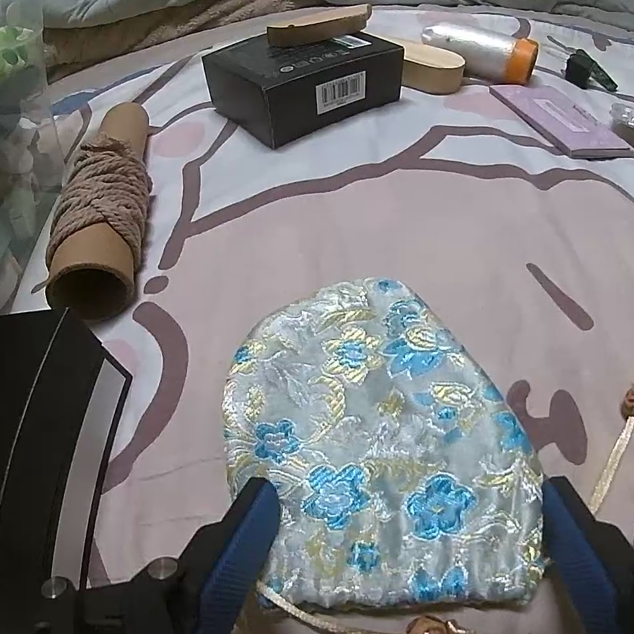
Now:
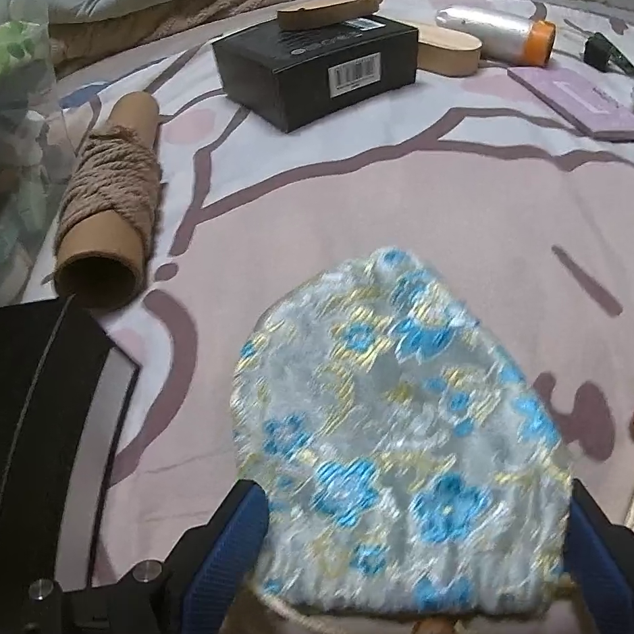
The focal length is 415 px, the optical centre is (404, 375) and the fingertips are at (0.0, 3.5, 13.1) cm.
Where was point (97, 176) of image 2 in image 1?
[90, 188]
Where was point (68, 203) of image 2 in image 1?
[61, 214]
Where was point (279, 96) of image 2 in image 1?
[267, 113]
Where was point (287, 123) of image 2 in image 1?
[275, 140]
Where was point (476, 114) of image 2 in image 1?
[457, 132]
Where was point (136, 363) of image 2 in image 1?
[128, 373]
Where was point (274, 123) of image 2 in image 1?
[262, 140]
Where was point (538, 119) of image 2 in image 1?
[518, 137]
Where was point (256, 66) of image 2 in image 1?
[245, 82]
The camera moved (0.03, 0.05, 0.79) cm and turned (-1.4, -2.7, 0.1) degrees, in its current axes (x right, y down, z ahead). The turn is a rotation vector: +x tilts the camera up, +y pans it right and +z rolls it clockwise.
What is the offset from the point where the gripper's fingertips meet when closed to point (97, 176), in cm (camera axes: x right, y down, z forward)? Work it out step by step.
Same point in image 1: (90, 188)
Lens distortion: too large to triangulate
Depth ≈ 14.4 cm
Right of the camera ≈ -15.0 cm
Down from the camera ≈ -9.8 cm
Offset = (right, down, depth) − fingertips = (-15.0, -9.8, 14.4) − (0.0, 3.5, 13.1) = (-15.0, -13.3, 1.3) cm
Between the fingers? no
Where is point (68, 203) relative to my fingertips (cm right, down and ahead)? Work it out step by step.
Same point in image 1: (61, 214)
Lens distortion: too large to triangulate
Depth ≈ 14.0 cm
Right of the camera ≈ -16.5 cm
Down from the camera ≈ -8.5 cm
Offset = (right, down, depth) − fingertips = (-16.5, -8.5, 14.0) − (0.0, 3.5, 13.1) = (-16.5, -12.0, 0.9) cm
Between the fingers? no
